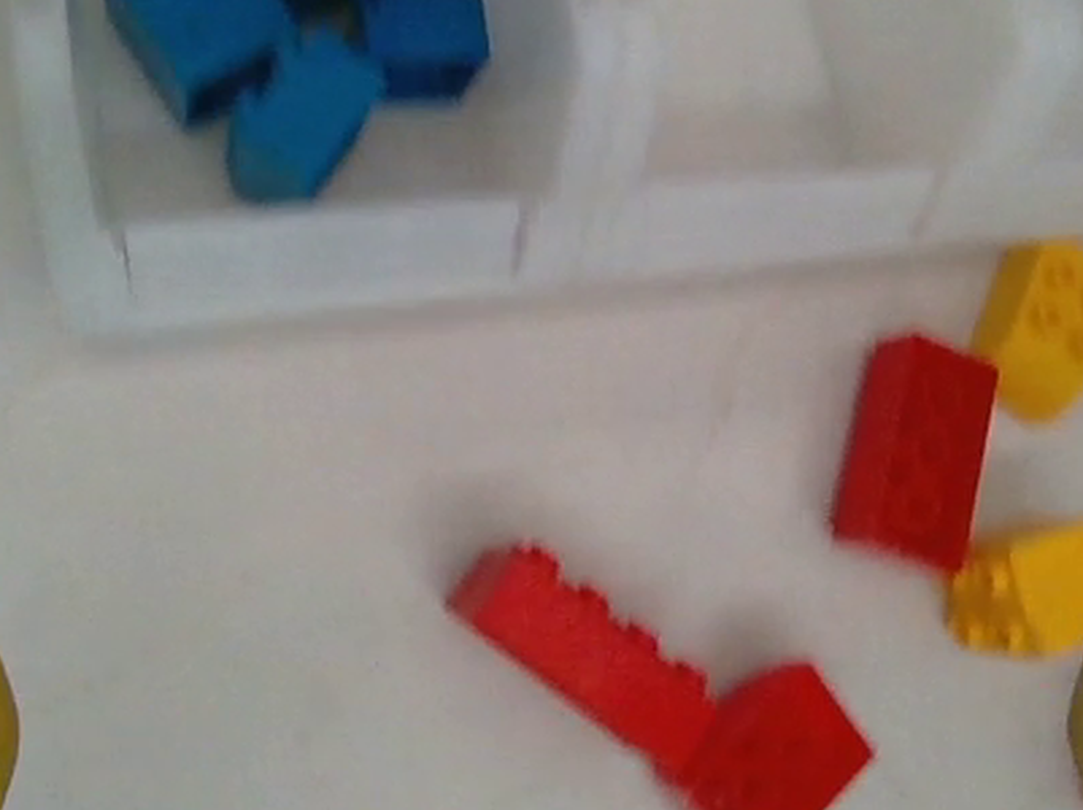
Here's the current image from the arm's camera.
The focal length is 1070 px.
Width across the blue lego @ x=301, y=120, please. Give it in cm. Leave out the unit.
2.5
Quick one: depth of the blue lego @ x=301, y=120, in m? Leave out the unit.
0.235
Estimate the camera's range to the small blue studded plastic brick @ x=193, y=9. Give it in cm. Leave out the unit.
24.8
